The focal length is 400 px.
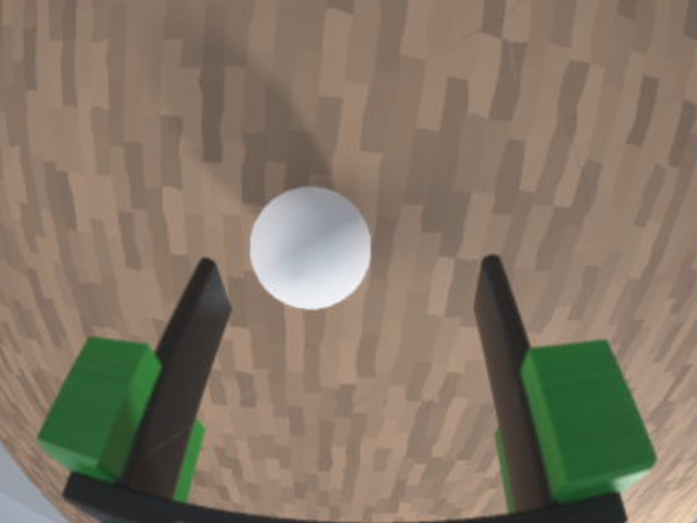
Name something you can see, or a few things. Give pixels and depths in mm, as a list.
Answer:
- ball (310, 247): 113 mm

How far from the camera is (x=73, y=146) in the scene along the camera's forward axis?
0.140 metres

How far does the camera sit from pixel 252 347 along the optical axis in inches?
7.27

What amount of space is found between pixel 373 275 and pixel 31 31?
0.183m

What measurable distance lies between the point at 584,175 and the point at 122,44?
0.182 meters

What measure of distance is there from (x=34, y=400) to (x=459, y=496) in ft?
1.081

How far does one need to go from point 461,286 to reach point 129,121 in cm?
14.8

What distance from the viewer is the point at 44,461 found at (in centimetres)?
30.2

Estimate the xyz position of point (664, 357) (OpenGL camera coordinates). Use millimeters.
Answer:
(181, -62, -181)

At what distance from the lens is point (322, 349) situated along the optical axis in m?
0.182

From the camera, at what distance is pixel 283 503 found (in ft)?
0.879

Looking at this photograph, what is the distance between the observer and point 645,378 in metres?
0.189

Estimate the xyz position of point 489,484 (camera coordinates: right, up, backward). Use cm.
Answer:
(9.5, -16.0, -24.4)

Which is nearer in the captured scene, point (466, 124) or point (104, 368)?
point (104, 368)

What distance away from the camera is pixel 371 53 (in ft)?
0.389

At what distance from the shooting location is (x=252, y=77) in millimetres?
124
